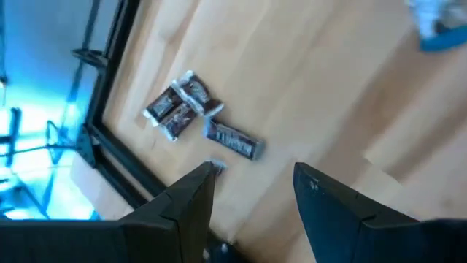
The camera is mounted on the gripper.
Prompt: Exercise: find the lateral displacement from the fingertips to the brown-wrapped candy located at <168, 101>. Reply in plain English.
Response: Close to 10.7 centimetres left.

Prompt: How far must the fingertips go to be at the dark brown candy located at <249, 146>? Reply in plain English.
Response: About 18.7 centimetres.

Prompt: fingertips to the brown-wrapped candy located at <168, 101>, forward component along the gripper's axis only? Reply in plain English.
Response: About 23.8 centimetres.

